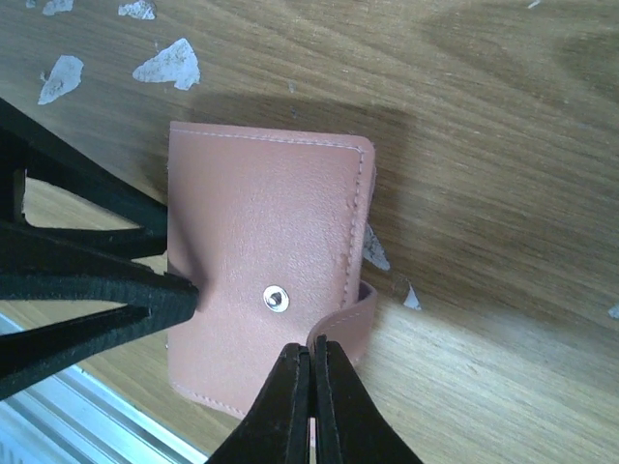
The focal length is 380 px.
Question: By how much does the camera's distance to pixel (127,26) exceed its distance to pixel (276,245) in centimetres? Number only.
Answer: 3.1

Question: How far from the camera would you say pixel (162,118) is in centimetres? Number only.
Answer: 15.3

Question: Estimate depth: pixel (589,164). Use centimetres. Number only.
Answer: 9.9

Question: How far does pixel (301,254) lie from the point of view of this shot in centimetres? Number only.
Answer: 11.6

Question: Could you tell me how far apart pixel (371,180) and pixel (401,124) really are in centimetres? Number only.
Answer: 2.3

Question: Distance from camera to pixel (401,124): does it exceed 5 cm?
Answer: yes

Question: From this vantage point, how far off is pixel (371,180) in centimetres? Number only.
Answer: 10.8

